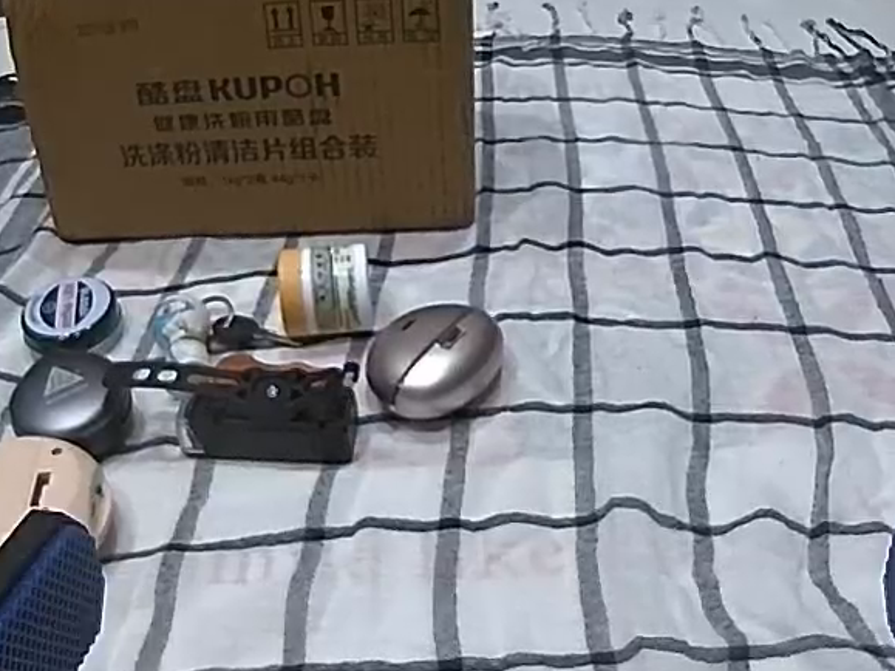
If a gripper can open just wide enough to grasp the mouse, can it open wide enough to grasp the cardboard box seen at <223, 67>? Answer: No
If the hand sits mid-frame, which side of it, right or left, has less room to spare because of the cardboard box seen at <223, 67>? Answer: Left
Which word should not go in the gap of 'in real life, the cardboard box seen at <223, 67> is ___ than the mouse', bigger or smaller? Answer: Smaller
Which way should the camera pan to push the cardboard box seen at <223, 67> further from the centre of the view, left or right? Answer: Right
